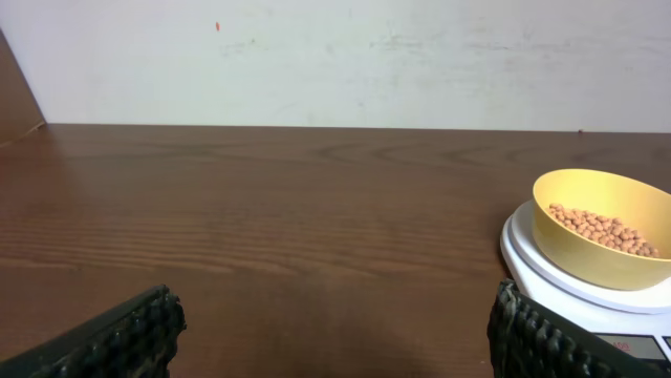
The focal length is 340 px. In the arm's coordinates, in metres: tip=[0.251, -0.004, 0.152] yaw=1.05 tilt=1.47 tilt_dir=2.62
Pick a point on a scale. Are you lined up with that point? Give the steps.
Scale: pixel (625, 316)
Going straight down, the gripper lands: below the picture
Error right in the picture ≈ 0.218 m
Error up in the picture ≈ 0.103 m
Picture right, in the arm's axes = (cos(yaw), sin(yaw)) = (cos(1.05), sin(1.05)) = (0.498, 0.867)
Picture up, in the arm's axes = (-sin(yaw), cos(yaw)) = (-0.867, 0.498)
Move = error right × picture right + error up × picture up = 0.218 × (0.498, 0.867) + 0.103 × (-0.867, 0.498) = (0.019, 0.240) m
Target = tip + move = (0.251, -0.004) + (0.019, 0.240) = (0.270, 0.236) m
Length of the move = √(0.019² + 0.240²) = 0.241 m
Lined up (within 0.02 m)? 0.241 ≥ 0.02, so no
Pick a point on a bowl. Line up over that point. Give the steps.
Bowl: pixel (604, 193)
Going straight down, the gripper lands: below the picture
Error right in the picture ≈ 0.248 m
Error up in the picture ≈ 0.202 m
Picture right, in the arm's axes = (cos(yaw), sin(yaw)) = (cos(1.05), sin(1.05)) = (0.498, 0.867)
Picture up, in the arm's axes = (-sin(yaw), cos(yaw)) = (-0.867, 0.498)
Move = error right × picture right + error up × picture up = 0.248 × (0.498, 0.867) + 0.202 × (-0.867, 0.498) = (-0.052, 0.316) m
Target = tip + move = (0.251, -0.004) + (-0.052, 0.316) = (0.199, 0.312) m
Length of the move = √((-0.052)² + 0.316²) = 0.320 m
Already lined up (within 0.02 m)? 0.320 ≥ 0.02, so no
